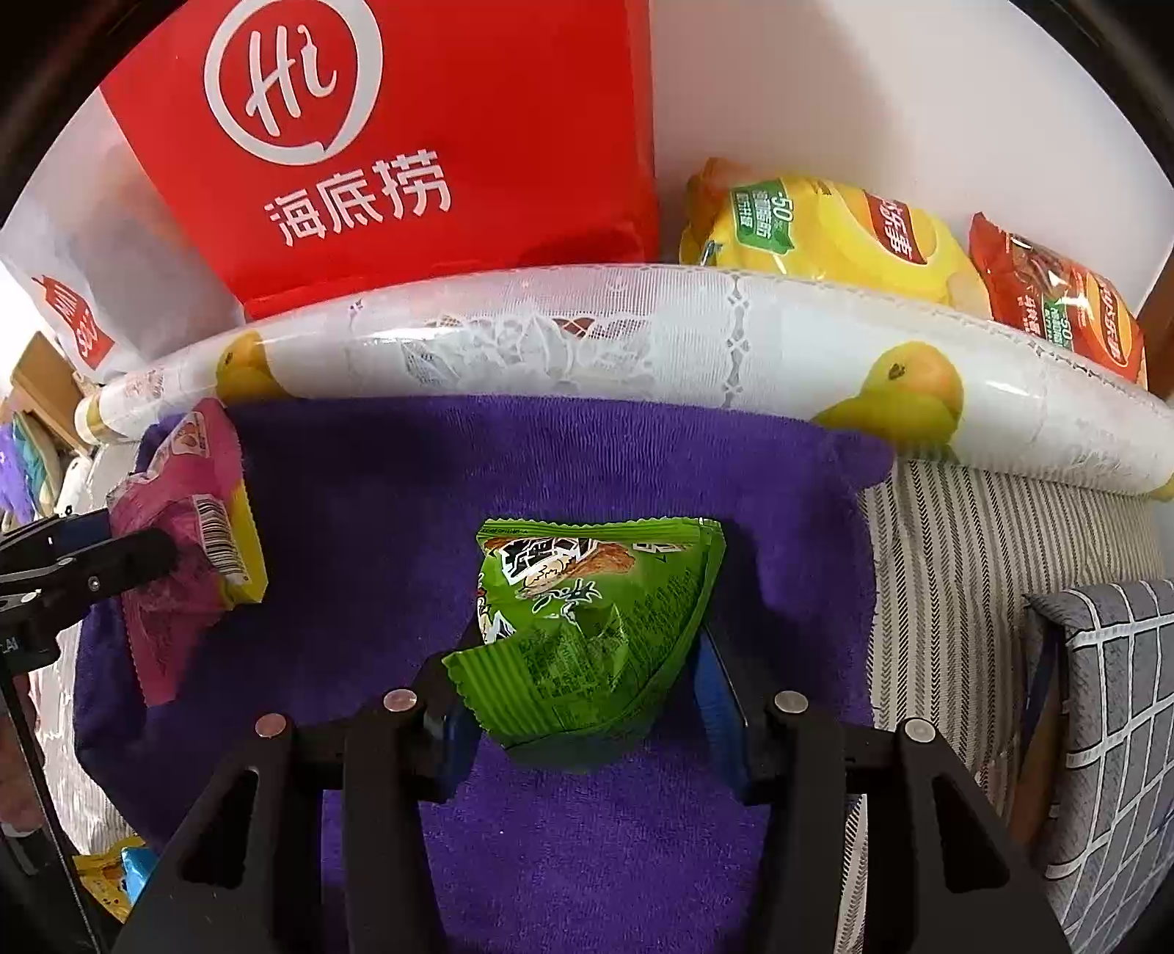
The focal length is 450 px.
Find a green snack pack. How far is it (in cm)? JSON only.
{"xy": [588, 614], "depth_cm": 8.7}
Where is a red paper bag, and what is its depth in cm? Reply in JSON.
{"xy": [540, 150], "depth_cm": 11.1}
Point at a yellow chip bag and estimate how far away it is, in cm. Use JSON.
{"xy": [805, 227], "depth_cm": 15.2}
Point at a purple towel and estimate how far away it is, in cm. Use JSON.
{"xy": [373, 498], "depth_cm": 16.2}
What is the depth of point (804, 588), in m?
0.111
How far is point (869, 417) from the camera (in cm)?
11.7
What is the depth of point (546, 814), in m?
0.112
